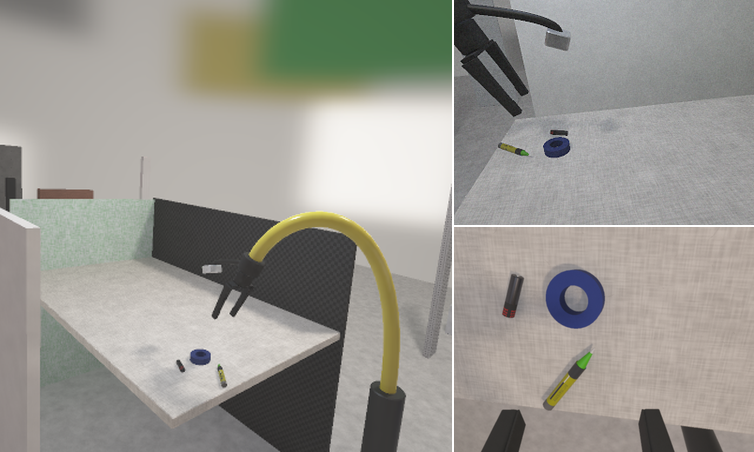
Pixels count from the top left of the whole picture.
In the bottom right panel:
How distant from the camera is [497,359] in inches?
11.88

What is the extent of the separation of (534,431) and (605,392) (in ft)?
3.52

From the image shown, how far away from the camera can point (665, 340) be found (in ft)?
0.85

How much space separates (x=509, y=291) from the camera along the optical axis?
251mm

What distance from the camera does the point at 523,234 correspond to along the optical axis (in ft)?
0.80

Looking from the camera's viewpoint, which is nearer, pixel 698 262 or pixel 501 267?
pixel 698 262

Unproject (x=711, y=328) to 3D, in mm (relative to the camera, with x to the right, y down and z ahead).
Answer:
(120, -12, 248)

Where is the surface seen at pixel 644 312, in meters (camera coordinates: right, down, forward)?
(0.047, -0.031, 0.252)

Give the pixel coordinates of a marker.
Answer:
(567, 382)

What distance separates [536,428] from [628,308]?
1.14 m

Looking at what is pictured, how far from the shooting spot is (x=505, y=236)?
0.25 meters

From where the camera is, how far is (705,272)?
230mm

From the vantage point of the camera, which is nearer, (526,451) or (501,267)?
(501,267)

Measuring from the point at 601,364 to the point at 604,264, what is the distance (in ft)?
0.39

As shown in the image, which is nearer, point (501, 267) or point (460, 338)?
point (501, 267)

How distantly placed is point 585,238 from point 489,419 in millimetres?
1280

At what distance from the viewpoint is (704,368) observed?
26.5 centimetres

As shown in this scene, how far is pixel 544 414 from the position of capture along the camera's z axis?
3.786 feet

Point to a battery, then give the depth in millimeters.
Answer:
[512,295], 253 millimeters
